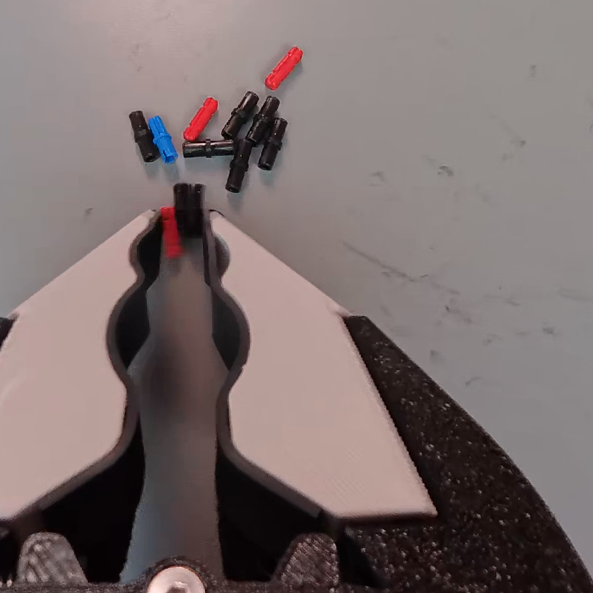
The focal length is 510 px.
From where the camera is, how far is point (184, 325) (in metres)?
0.150

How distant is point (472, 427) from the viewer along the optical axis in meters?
0.083

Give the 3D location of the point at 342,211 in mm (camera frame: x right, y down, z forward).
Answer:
(12, -27, 162)

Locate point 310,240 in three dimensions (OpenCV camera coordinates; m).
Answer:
(0.002, -0.018, 0.159)

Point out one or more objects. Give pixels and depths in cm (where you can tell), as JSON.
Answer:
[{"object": "grey table", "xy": [504, 60], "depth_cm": 17.5}, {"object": "blue pin", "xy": [163, 140], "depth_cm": 15.0}, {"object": "black pin", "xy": [190, 202], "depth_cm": 15.0}, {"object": "red pin", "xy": [169, 233]}]

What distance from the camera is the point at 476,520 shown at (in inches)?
2.78

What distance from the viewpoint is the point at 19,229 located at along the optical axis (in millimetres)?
145

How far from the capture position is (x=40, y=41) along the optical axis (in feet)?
0.503

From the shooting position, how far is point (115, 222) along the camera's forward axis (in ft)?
0.494

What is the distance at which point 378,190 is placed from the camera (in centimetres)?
16.4

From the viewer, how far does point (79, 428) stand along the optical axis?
0.231ft
